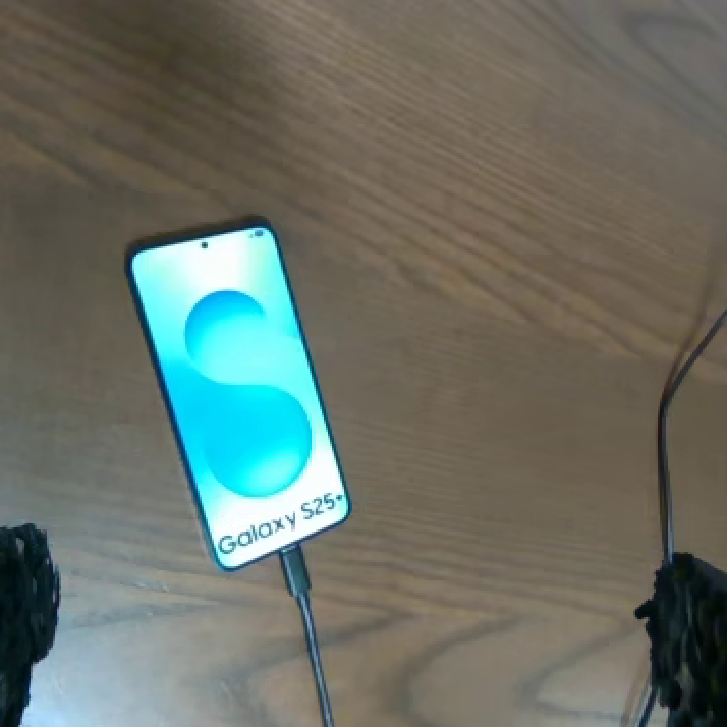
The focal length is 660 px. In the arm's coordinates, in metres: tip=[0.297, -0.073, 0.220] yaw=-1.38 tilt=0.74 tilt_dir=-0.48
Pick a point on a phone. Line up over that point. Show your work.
Phone: at (206, 271)
Where the gripper would land: (97, 479)
Offset right in the picture ≈ 0.042 m
Offset up in the picture ≈ 0.096 m
Picture right, in the arm's axes = (cos(yaw), sin(yaw)) = (cos(-1.38), sin(-1.38)) = (0.190, -0.982)
Picture up, in the arm's axes = (-sin(yaw), cos(yaw)) = (0.982, 0.190)
Move = offset right × picture right + offset up × picture up = 0.042 × (0.190, -0.982) + 0.096 × (0.982, 0.190) = (0.102, -0.023) m
New position = tip + move = (0.297, -0.073) + (0.102, -0.023) = (0.399, -0.096) m
Length of the move = √(0.102² + (-0.023)²) = 0.105 m
Lined up already (within 0.02 m)? 0.105 ≥ 0.02, so no
